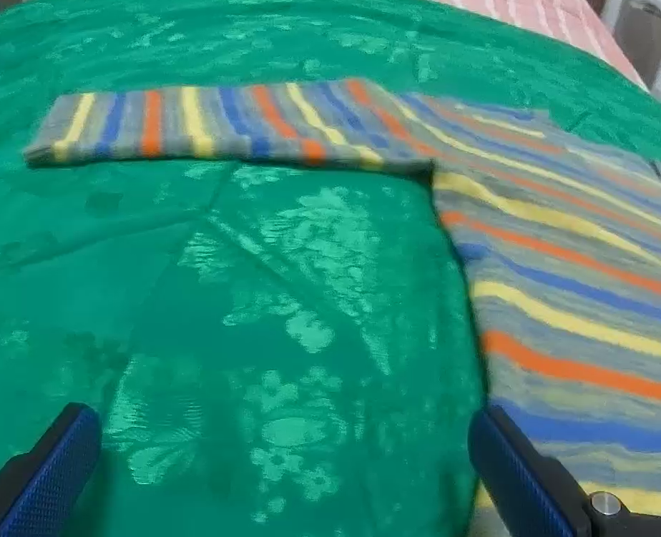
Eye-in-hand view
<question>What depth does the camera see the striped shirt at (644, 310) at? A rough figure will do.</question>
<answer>The striped shirt at (644, 310) sits about 18 cm away.</answer>
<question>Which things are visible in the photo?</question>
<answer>A striped long-sleeved garment, a shiny green patterned cloth, part of a pink and white fabric, and two gripper fingers are visible.</answer>
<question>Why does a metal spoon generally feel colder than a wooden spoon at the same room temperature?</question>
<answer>Metal conducts heat away from the hand more quickly than wood does.</answer>
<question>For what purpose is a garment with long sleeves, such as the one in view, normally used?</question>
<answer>It is normally worn on the upper body to provide covering and warmth.</answer>
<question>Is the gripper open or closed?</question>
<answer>The gripper is open.</answer>
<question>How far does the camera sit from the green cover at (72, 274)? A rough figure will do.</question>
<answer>About 15 cm from the camera.</answer>
